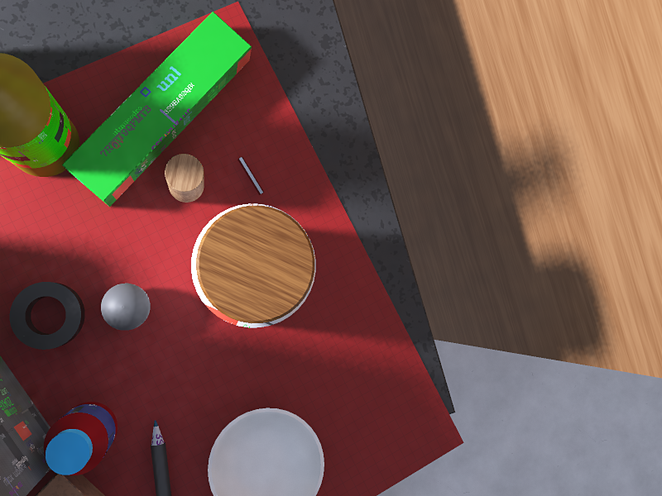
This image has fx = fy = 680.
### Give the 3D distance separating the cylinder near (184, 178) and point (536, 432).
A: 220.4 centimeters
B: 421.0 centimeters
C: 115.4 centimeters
C: 115.4 centimeters

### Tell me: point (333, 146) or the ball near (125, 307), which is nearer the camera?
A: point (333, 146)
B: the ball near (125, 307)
B: the ball near (125, 307)

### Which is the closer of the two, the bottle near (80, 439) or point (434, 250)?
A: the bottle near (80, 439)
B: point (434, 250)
A: the bottle near (80, 439)

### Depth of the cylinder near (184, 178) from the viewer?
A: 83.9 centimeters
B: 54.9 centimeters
B: 54.9 centimeters

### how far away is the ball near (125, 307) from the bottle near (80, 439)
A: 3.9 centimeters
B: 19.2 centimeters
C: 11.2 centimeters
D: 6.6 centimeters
C: 11.2 centimeters

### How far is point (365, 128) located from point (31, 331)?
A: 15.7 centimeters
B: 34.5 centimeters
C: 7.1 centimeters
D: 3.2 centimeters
B: 34.5 centimeters

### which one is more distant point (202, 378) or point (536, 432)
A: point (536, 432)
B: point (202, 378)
A: point (536, 432)

